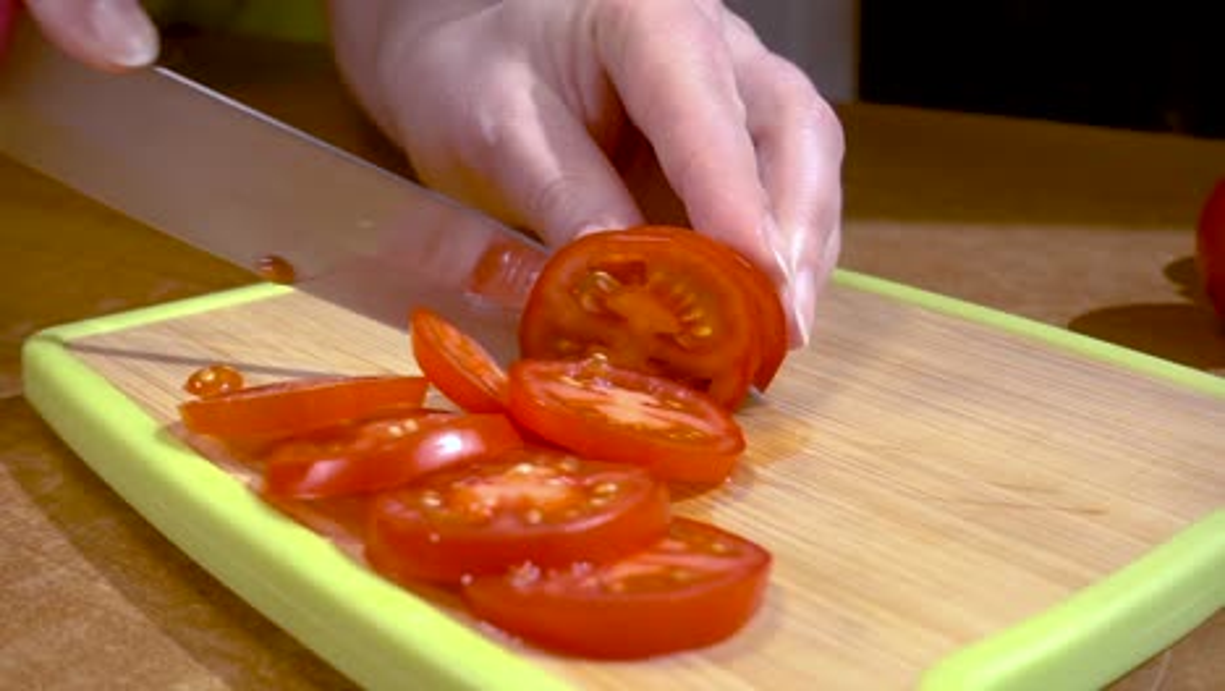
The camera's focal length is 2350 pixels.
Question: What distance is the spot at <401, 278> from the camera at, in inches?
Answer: 25.2 inches.

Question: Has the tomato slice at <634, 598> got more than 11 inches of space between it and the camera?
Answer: Yes.

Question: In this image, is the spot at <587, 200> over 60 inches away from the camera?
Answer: No.

